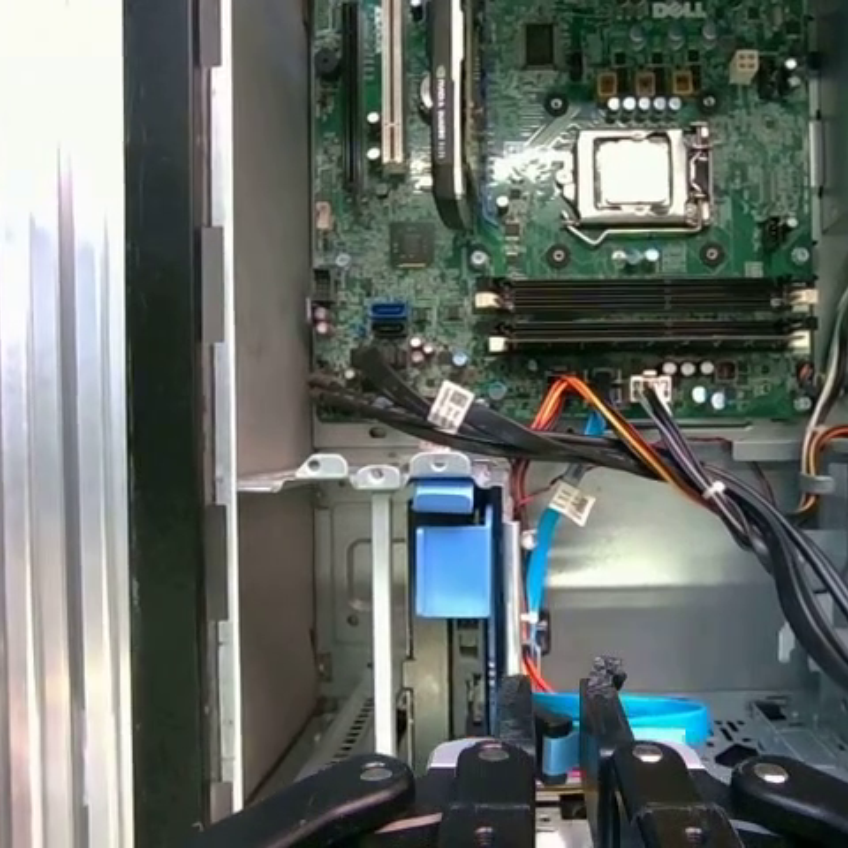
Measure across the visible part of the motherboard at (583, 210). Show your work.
Real span ≈ 24.1 cm
Edge pixels: (315, 210), (810, 210)
Span in pixels = 810 - 315 = 495 px
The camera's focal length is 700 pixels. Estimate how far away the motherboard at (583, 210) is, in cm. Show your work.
Depth = focal length * real span / span in pixels = 700 * 24.1 / 495 = 34.1 cm
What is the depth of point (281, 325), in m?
0.292
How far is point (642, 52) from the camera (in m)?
0.341
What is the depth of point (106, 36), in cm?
35.9
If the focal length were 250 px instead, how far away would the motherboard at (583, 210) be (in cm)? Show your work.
Depth = focal length * real span / span in pixels = 250 * 24.1 / 495 = 12.2 cm
